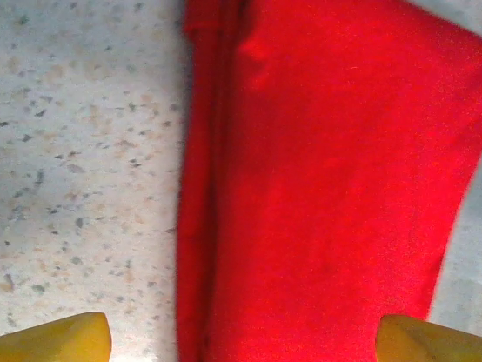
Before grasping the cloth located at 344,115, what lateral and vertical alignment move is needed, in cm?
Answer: Right: 4.4 cm; up: 4.2 cm.
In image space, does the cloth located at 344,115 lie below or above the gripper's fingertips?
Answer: Above.
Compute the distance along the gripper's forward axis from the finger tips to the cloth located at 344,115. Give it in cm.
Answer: 8.3 cm.
